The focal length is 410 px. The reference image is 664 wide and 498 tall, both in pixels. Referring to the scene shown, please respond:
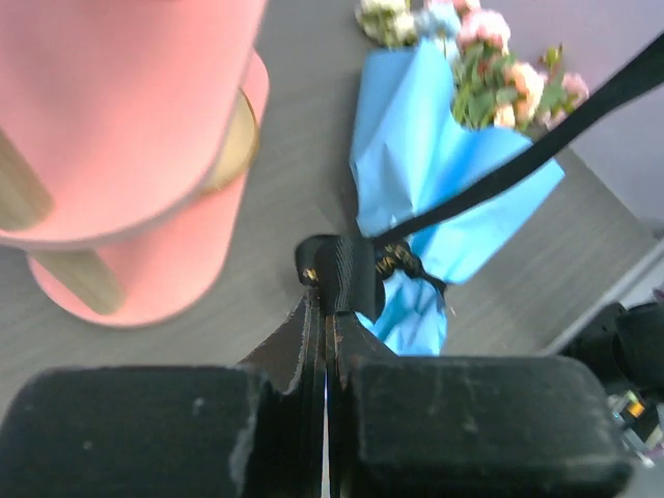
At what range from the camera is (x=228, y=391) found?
34 millimetres

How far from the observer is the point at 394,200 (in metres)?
0.393

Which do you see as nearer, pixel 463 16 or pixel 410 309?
pixel 410 309

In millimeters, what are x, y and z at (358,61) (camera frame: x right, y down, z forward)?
(37, -280, 599)

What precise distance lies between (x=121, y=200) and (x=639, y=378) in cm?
44.1

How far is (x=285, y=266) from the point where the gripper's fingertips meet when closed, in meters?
0.295

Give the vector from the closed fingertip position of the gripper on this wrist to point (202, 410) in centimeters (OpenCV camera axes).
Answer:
(-0.7, -0.6, -11.7)

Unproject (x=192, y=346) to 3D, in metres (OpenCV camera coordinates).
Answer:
(-0.133, 0.090, 0.385)

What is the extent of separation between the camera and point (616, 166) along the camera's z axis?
625 mm

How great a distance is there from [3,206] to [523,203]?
0.405m

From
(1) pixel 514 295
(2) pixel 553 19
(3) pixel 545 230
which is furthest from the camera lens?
(2) pixel 553 19

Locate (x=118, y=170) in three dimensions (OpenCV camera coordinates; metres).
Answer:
(-0.124, -0.047, 0.234)

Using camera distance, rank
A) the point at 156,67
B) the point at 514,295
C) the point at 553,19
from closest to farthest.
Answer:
1. the point at 156,67
2. the point at 514,295
3. the point at 553,19

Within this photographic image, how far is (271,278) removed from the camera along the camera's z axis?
431mm

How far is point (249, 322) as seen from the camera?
1.335 feet

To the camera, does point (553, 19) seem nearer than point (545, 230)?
No

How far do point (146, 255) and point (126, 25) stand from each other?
0.194 metres

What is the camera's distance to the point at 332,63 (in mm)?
585

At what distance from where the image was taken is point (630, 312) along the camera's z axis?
378 mm

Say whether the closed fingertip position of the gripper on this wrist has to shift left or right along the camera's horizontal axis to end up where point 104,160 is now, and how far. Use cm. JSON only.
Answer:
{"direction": "left", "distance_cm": 13.0}

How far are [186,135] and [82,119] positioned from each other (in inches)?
2.38

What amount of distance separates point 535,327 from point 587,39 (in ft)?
1.409

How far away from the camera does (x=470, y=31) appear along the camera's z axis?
535mm

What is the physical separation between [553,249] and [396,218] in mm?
271

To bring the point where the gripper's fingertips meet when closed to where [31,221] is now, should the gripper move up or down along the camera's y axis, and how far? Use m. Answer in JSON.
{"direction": "up", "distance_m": 0.033}

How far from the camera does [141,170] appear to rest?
23.7 cm

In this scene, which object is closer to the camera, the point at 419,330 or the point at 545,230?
the point at 419,330
